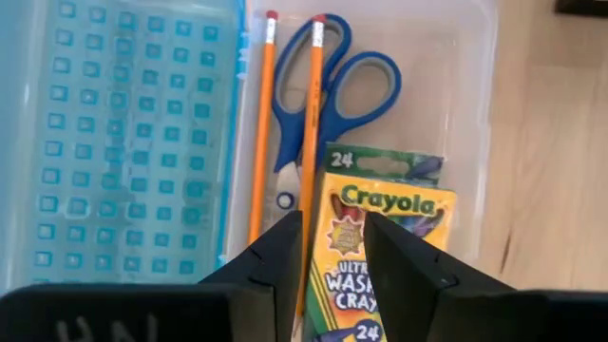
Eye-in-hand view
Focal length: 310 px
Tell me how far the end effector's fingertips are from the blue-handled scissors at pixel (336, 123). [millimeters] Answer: Roughly 93 mm.
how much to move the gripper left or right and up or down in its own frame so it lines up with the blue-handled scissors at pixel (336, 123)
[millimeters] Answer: Right 8 mm, up 20 mm.
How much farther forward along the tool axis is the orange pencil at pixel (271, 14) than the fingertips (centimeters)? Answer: Roughly 10.5 cm.
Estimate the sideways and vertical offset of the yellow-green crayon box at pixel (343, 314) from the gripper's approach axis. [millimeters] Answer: Right 10 mm, down 74 mm.
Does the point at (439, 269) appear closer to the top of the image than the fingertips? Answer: No.
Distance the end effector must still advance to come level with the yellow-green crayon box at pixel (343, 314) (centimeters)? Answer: Roughly 3.5 cm.
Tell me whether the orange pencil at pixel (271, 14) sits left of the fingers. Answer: Yes.
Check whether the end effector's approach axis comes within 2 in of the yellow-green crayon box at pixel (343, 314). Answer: No.
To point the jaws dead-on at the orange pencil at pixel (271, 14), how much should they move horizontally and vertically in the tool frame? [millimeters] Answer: Left 31 mm, up 82 mm.
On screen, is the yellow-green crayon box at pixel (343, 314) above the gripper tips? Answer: No.
